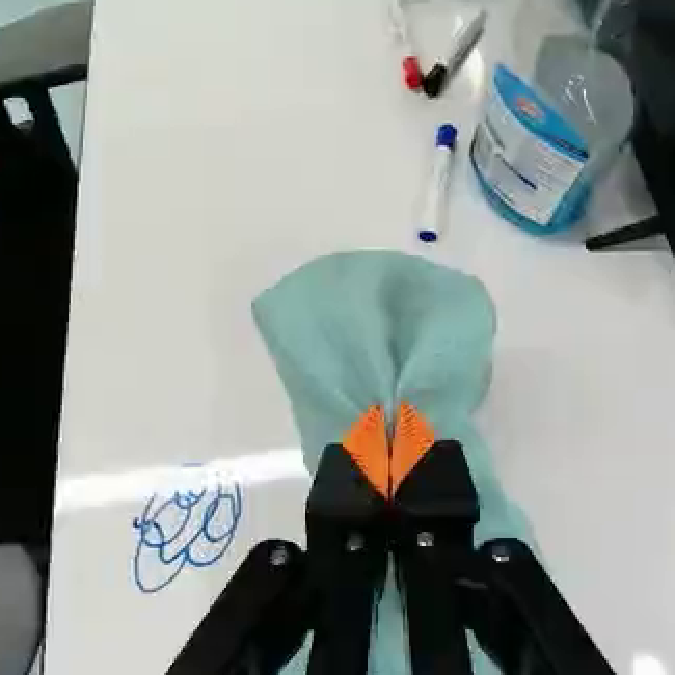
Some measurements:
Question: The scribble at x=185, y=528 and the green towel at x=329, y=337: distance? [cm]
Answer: 20.7 cm

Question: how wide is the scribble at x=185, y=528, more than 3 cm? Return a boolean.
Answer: true

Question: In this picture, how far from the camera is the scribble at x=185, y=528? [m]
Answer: 0.332 m

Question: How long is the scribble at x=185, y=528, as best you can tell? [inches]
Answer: 2.9 in

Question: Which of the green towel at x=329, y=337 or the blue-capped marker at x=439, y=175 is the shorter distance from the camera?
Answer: the green towel

